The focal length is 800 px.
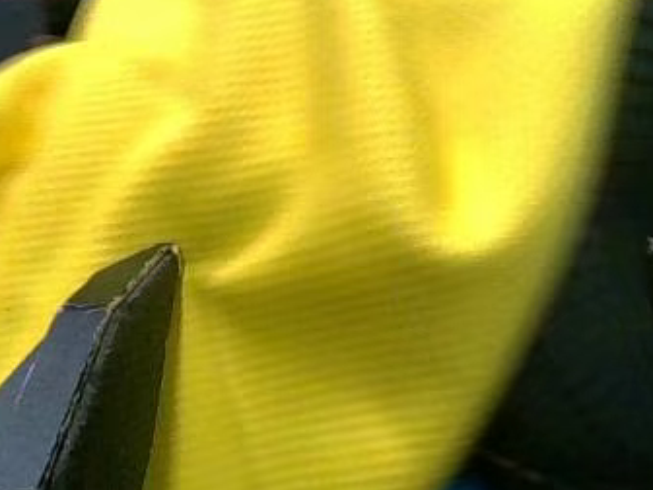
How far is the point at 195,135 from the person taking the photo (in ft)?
0.374

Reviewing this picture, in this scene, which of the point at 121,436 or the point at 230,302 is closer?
the point at 121,436

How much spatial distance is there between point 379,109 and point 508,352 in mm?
37

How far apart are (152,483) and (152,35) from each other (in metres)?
0.068

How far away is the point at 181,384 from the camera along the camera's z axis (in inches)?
4.20

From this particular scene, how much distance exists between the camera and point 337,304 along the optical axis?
11.0cm

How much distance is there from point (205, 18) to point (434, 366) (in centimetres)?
6.3

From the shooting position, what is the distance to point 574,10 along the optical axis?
0.346 feet

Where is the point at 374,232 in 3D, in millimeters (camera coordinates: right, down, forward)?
(6, -2, 105)

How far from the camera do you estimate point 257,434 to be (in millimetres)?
107

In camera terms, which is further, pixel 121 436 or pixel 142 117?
pixel 142 117

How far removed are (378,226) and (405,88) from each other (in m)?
0.020

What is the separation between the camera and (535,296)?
10.8 centimetres

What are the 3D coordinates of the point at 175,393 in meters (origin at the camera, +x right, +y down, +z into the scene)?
(-0.020, 0.019, 0.106)

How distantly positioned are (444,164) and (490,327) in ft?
0.075

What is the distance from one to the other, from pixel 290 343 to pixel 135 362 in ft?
0.086

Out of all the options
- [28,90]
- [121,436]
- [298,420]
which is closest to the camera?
[121,436]

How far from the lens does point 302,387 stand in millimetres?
109

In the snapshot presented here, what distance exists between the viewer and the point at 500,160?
4.08 inches

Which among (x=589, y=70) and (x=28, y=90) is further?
(x=28, y=90)

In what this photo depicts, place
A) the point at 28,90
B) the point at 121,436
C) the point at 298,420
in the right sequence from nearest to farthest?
1. the point at 121,436
2. the point at 298,420
3. the point at 28,90

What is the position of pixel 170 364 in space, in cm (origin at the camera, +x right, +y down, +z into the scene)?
(-2.1, 1.6, 10.7)

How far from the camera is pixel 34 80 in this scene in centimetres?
13.3
